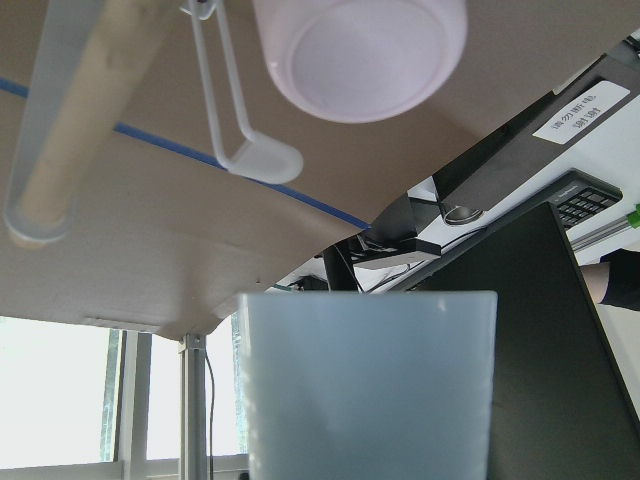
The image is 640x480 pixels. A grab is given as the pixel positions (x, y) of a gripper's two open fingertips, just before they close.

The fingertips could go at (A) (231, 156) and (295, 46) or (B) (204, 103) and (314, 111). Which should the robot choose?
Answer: A

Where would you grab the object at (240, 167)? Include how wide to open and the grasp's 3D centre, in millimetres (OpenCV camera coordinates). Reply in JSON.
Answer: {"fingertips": [[222, 72], [293, 136]], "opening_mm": 43, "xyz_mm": [-23, -51, 180]}

